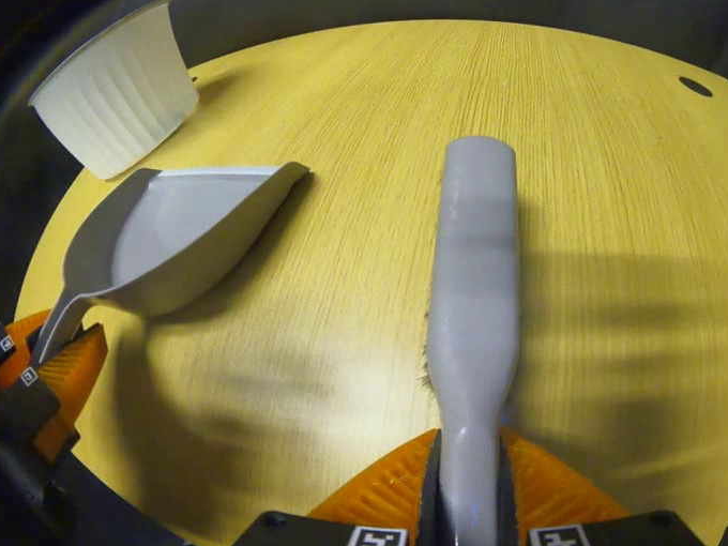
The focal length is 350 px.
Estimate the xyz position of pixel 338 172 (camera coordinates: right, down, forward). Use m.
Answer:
(-0.018, -0.070, 0.212)

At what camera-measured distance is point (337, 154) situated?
0.718ft

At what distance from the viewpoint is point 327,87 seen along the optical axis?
25.7 centimetres

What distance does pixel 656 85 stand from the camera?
194mm

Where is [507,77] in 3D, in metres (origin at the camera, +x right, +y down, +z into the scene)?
(0.096, -0.179, 0.221)

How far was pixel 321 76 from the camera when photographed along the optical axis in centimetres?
26.8

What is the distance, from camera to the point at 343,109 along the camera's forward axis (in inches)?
9.39

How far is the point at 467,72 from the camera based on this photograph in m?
0.232

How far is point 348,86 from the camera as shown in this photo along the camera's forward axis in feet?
0.826

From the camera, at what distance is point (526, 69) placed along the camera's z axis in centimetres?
22.3

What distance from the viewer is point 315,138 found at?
0.758ft
